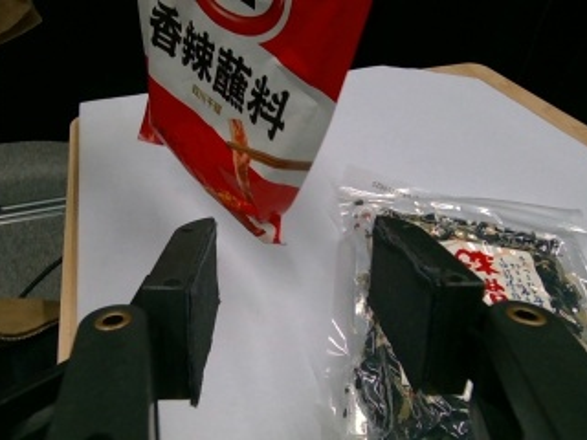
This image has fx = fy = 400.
1. Pick the nearer of the surface at 422,98 and the packet at pixel 507,266.
the packet at pixel 507,266
2. checking depth order, the surface at 197,316 or the surface at 565,189 nearer the camera?
the surface at 197,316
3. Would you say the surface at 470,314 or the surface at 452,162 is farther from the camera?
the surface at 452,162
4. Please determine how far apart the surface at 470,314 and the packet at pixel 507,266 are. Report lengths in centimetres.
24.5 cm
